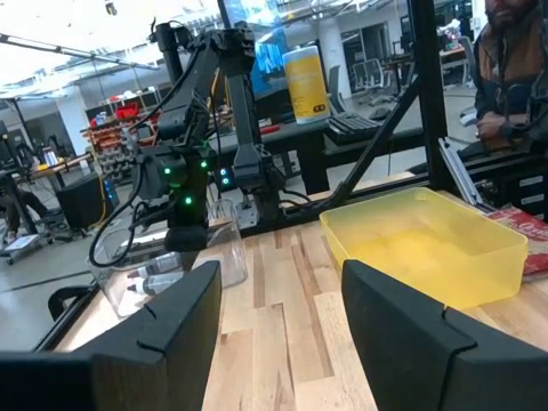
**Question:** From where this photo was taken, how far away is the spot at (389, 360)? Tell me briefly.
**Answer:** About 79 millimetres.

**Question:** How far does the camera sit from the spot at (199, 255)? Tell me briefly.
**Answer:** Roughly 574 millimetres from the viewpoint.

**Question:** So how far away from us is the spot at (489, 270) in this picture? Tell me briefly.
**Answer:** It's roughly 413 millimetres from the lens.

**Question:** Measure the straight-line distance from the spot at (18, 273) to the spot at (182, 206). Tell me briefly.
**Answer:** ~3945 millimetres

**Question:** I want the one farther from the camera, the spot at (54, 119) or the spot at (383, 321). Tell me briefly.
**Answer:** Probably the spot at (54, 119).

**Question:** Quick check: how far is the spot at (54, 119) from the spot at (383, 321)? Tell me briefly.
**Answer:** Just about 5446 millimetres.

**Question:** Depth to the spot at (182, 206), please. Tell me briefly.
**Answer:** Close to 570 millimetres.

